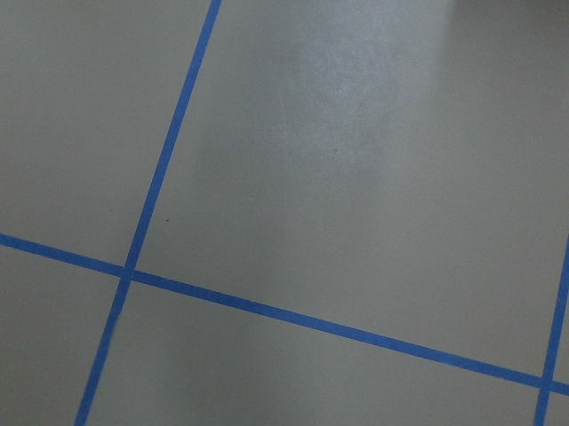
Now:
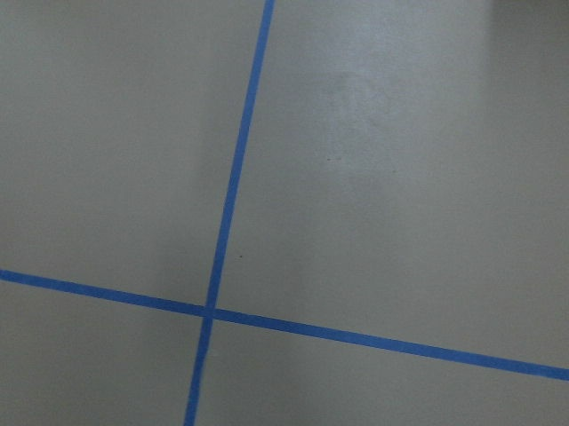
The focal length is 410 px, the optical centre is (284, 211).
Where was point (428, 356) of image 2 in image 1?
[343, 338]
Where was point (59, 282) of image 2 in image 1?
out of view
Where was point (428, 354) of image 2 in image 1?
[344, 337]
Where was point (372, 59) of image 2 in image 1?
[327, 31]
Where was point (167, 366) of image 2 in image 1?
[78, 323]
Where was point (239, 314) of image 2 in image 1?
[158, 278]
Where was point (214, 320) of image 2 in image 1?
[132, 282]
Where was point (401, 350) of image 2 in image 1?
[318, 330]
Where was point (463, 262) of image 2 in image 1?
[392, 249]
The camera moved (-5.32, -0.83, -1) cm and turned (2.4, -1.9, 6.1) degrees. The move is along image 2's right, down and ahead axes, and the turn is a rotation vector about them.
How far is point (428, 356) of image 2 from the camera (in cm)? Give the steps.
Match in image 1: (343, 338)
Lens distortion: small
Corrected for the turn = (343, 338) rotated by (-2.4, 1.9, -6.1) degrees = (372, 350)
Parallax in x = 372 − 428 = -56 px
Pixels from centre = 372 − 284 = 88 px
Depth = (focal length × move right − pixels from centre × move ahead) / parallax = (410 × (-5.32) − 88 × (-1)) / (-56) = (-2181.2 − (-88)) / (-56) = -2093.2 / (-56) = 37.4 cm
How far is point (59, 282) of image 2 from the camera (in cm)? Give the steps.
Match in image 1: out of view, so can't triangulate
Depth by eye ≈ 40.1 cm
